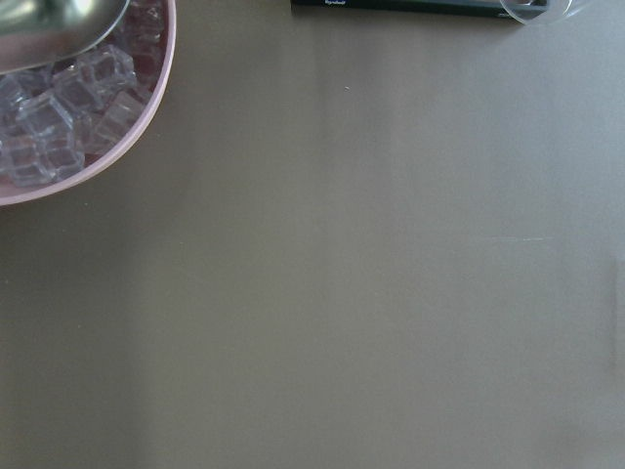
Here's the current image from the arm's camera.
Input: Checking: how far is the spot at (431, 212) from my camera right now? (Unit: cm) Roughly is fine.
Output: 37 centimetres
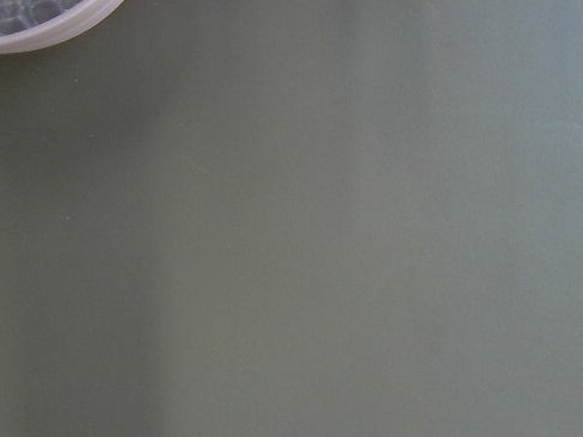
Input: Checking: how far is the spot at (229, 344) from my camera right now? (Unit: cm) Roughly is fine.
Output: 37 centimetres
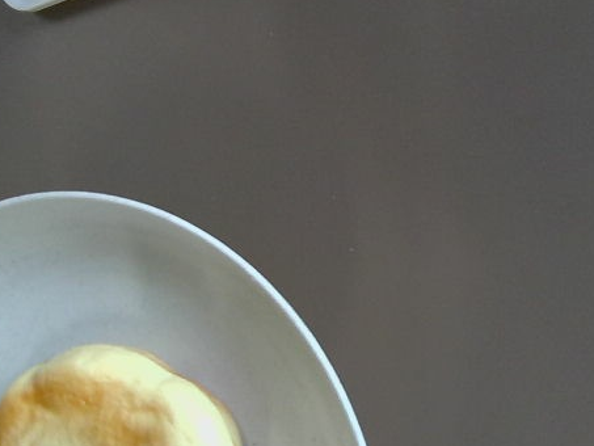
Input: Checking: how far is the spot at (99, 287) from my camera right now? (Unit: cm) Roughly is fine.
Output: 21 centimetres
